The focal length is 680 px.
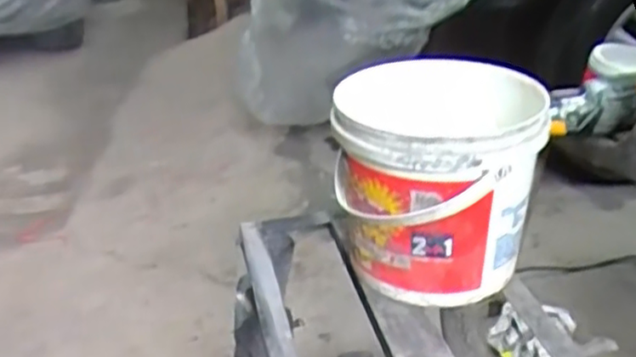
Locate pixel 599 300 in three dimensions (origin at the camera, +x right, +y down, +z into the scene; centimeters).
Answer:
(48.4, 20.9, 116.0)

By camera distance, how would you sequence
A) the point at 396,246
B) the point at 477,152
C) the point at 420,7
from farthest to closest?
the point at 420,7, the point at 396,246, the point at 477,152

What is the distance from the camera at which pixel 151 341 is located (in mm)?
1231

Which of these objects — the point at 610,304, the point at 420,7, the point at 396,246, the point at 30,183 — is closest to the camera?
the point at 396,246

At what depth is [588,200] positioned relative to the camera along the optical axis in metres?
1.500

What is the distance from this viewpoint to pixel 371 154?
58.0 cm

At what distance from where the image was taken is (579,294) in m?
1.177

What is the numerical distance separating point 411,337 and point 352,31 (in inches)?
36.85

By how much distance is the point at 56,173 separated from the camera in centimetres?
201.1

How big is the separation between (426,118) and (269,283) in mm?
245

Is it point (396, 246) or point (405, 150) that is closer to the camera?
point (405, 150)

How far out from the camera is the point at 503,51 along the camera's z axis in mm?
1470

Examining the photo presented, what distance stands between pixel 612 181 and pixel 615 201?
0.059 m

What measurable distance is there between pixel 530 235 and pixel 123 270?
2.932 ft

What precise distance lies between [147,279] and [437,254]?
967 millimetres

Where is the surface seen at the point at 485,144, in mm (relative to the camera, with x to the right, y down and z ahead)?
(137, -27, 554)

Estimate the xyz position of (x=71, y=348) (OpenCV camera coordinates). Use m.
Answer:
(-0.459, 0.318, 1.260)

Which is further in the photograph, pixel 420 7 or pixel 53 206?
pixel 53 206

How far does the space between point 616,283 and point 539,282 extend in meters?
0.139

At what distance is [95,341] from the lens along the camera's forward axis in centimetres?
125.9

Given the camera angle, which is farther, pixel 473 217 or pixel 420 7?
pixel 420 7

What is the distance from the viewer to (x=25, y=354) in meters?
1.274

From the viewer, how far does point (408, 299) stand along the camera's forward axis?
0.646 metres
